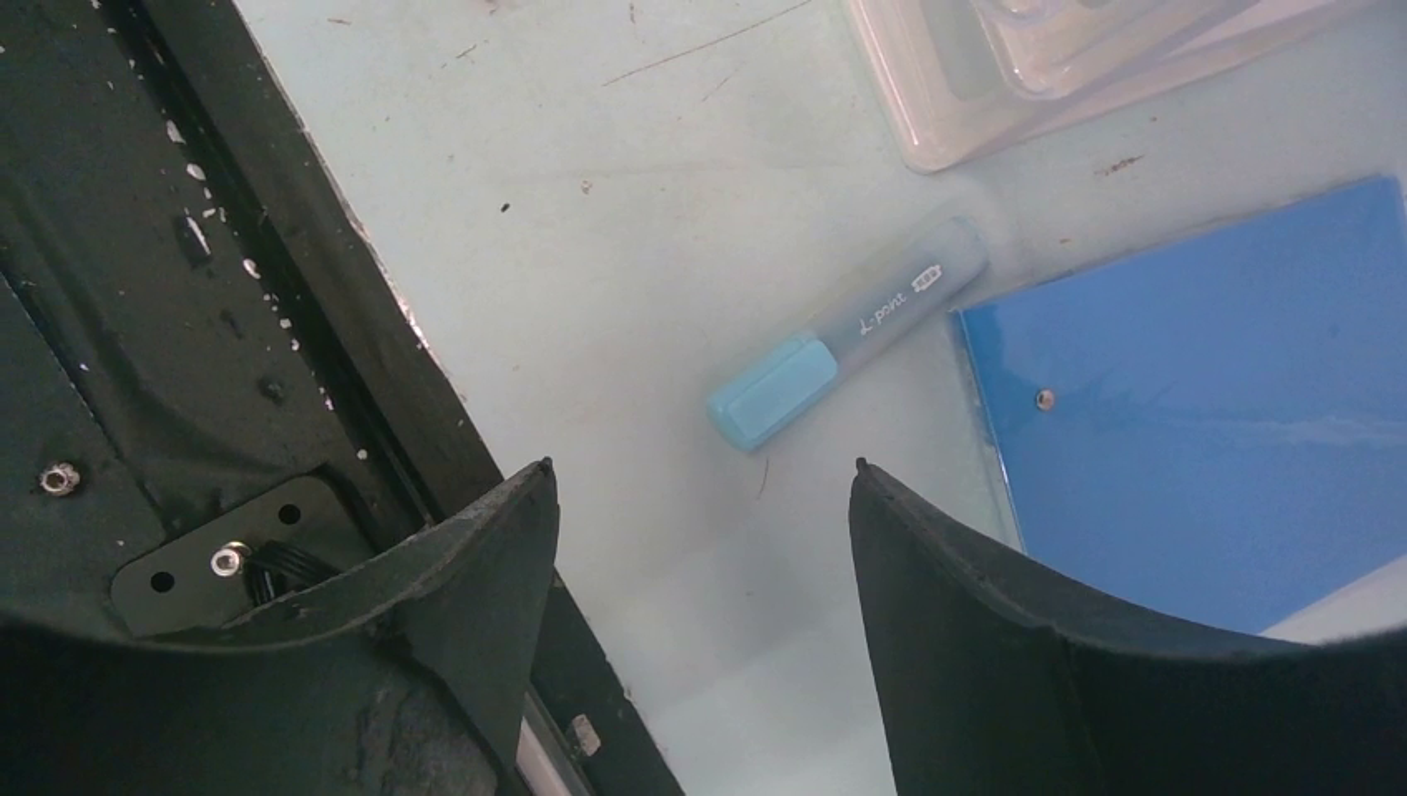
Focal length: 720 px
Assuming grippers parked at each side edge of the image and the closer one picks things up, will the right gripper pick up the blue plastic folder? Yes.
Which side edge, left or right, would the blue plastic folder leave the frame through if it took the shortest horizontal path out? Right.
